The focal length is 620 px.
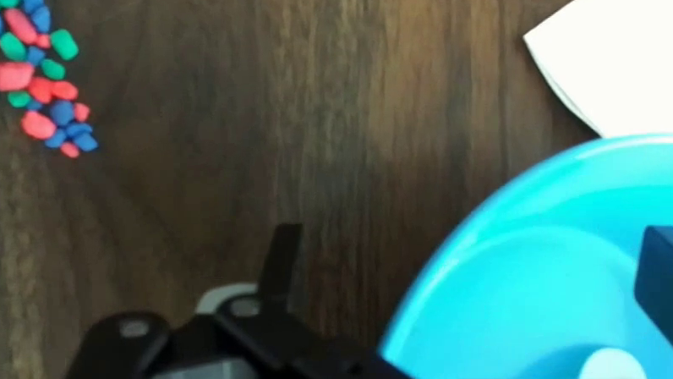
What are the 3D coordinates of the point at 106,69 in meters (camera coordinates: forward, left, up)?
(0.185, 0.068, 0.035)

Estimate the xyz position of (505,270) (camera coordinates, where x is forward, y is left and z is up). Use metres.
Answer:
(0.213, -0.058, -0.028)

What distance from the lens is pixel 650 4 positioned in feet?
0.75

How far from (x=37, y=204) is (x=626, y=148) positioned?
6.38 inches

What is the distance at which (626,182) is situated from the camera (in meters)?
0.18

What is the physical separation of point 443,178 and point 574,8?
0.260 feet

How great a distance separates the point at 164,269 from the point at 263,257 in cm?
3.0

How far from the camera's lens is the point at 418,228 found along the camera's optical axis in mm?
212

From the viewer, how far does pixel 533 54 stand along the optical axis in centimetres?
21.8

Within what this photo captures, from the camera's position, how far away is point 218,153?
0.19 m

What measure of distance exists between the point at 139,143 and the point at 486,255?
0.12 m

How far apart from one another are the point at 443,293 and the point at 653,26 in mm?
130

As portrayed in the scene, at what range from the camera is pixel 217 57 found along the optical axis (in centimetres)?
19.3

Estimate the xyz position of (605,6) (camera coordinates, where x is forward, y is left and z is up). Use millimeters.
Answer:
(225, -99, 67)

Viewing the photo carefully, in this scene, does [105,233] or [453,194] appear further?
[453,194]

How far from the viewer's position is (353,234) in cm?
20.6

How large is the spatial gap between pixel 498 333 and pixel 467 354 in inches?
0.52

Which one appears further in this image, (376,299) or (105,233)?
(376,299)

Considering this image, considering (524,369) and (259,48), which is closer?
(259,48)

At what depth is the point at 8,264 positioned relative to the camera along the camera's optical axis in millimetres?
180

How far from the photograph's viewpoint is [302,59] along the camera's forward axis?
0.20m
